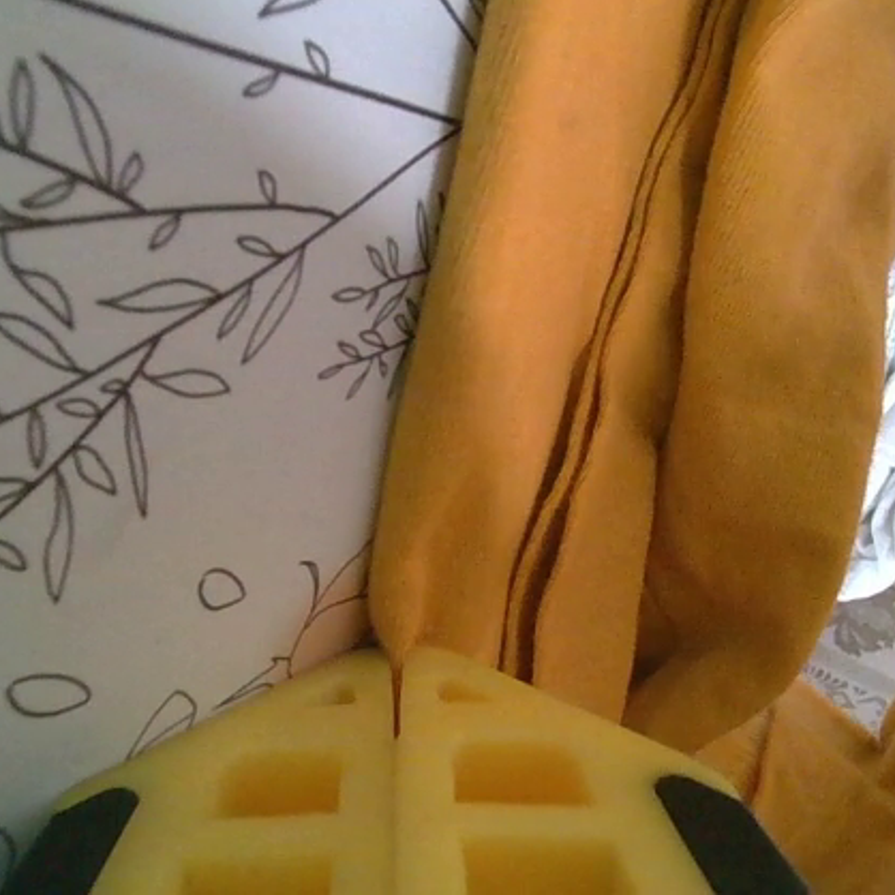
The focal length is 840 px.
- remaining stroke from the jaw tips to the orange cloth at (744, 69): 0.9 inches
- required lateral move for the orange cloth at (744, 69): right
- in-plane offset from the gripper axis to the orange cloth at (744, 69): 1.4 inches right, then 2.5 inches up
